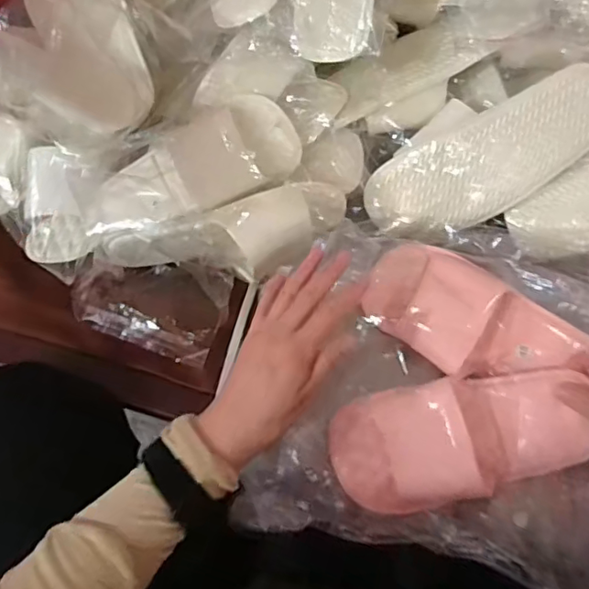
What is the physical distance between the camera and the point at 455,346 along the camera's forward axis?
493 mm

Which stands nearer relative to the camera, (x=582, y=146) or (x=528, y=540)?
(x=528, y=540)

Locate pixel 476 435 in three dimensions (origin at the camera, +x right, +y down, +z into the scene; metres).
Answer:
(0.162, 0.117, 0.501)

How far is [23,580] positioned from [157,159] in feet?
1.21

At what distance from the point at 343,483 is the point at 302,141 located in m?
0.32

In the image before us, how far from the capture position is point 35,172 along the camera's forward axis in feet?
1.91

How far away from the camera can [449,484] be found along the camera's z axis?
1.533 feet

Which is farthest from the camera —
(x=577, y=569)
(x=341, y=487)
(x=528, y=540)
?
(x=341, y=487)

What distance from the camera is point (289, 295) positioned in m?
0.46

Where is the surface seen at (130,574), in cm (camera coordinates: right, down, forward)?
(-10.2, 16.9, 38.5)

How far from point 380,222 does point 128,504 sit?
32.5cm

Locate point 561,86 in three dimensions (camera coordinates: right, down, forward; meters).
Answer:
(0.269, -0.210, 0.502)

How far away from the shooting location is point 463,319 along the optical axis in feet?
1.60

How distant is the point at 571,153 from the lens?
1.736 ft

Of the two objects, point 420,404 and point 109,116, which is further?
point 109,116

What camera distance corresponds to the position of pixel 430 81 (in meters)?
0.53

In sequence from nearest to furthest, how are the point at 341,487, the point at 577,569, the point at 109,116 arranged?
the point at 577,569, the point at 341,487, the point at 109,116

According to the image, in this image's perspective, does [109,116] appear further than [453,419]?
Yes

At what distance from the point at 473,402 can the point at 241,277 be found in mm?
253

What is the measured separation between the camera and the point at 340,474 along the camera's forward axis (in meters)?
0.52

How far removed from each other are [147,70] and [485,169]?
1.191 feet

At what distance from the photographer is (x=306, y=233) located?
519mm
